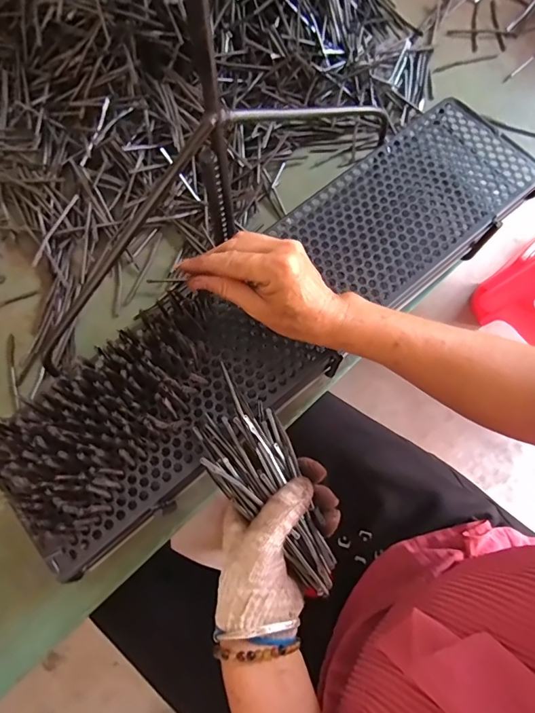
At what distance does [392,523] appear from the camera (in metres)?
0.438

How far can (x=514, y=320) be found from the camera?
1041mm

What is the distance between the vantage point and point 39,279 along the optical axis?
494mm

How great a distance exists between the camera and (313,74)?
55.0 centimetres

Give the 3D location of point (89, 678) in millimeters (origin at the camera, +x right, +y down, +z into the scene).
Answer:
(-393, 709, 930)

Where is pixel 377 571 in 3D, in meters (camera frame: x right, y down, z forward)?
(0.110, 0.215, 0.421)

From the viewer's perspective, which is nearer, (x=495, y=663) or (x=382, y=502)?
(x=495, y=663)

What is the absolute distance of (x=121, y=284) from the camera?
495 mm

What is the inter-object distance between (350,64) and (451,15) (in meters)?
0.236

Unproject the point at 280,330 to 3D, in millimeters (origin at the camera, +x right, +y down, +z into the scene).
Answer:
(10, -21, 345)

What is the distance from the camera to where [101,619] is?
1.622ft

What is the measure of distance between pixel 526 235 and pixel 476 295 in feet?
1.173

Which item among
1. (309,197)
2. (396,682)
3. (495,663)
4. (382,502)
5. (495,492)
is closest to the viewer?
(495,663)

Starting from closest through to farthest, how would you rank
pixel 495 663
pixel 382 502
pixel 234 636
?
pixel 495 663 < pixel 234 636 < pixel 382 502

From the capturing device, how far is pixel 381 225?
0.533 metres

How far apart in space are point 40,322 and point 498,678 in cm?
50.4

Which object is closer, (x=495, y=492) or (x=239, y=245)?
(x=239, y=245)

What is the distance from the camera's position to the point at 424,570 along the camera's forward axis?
0.390m

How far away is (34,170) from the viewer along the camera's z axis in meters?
0.519

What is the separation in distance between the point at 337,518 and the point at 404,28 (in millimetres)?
677

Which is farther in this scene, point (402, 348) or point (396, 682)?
point (402, 348)

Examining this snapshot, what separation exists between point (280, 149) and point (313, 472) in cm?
40.2

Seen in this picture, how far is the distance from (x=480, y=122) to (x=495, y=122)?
137 millimetres
